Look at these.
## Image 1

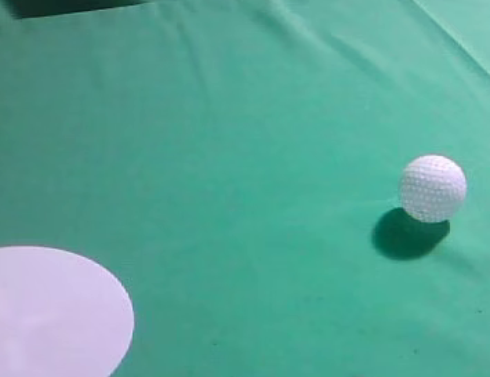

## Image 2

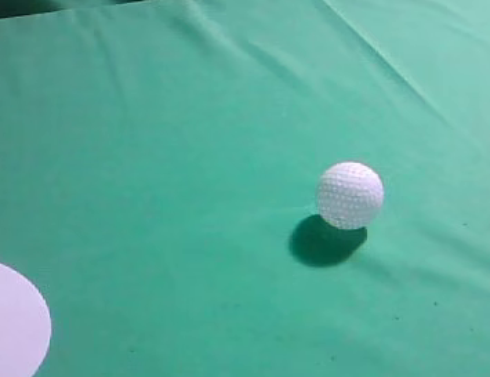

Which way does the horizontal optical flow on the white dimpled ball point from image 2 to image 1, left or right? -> right
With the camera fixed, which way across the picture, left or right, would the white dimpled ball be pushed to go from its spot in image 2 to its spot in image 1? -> right
